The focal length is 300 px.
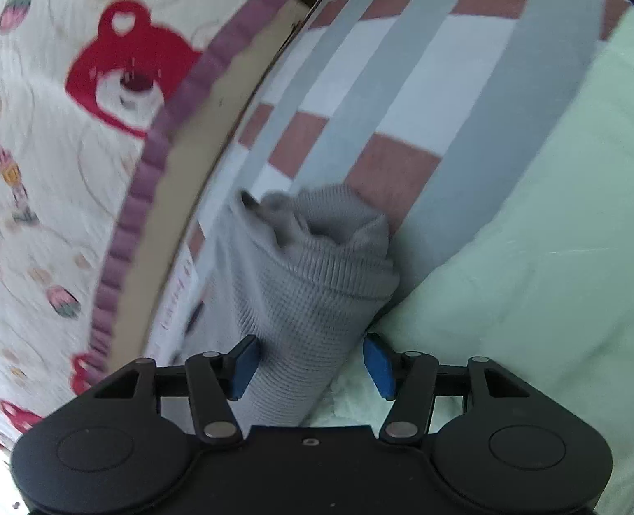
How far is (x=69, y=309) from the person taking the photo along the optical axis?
0.43 meters

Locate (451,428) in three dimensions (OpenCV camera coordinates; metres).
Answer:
(0.029, 0.036, 0.053)

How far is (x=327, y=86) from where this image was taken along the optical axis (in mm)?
273

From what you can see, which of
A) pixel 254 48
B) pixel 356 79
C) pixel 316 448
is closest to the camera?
pixel 316 448

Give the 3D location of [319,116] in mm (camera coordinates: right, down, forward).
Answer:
(3, -133, 267)

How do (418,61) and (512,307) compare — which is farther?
(418,61)

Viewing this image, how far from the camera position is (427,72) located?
18.2 centimetres

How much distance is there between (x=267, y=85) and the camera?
391 mm

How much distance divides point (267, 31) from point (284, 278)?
447 millimetres

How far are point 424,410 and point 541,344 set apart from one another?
77 mm

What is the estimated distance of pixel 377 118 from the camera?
208 mm

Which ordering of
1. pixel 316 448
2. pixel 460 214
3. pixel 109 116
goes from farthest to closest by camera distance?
pixel 109 116 → pixel 460 214 → pixel 316 448

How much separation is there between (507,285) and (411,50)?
0.20m

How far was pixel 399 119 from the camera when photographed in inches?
7.57

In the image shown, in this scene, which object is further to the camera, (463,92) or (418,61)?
(418,61)

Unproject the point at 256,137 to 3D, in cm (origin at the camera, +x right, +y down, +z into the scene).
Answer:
(-7.6, -15.4, 36.3)

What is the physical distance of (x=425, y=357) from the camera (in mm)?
91

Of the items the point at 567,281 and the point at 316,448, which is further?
the point at 567,281

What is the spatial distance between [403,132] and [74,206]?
1.537 feet

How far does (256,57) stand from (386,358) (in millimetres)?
470

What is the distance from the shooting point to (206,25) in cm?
32.4

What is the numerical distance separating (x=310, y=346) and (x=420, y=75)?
19.9 centimetres

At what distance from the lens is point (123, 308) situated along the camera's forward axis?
491 mm
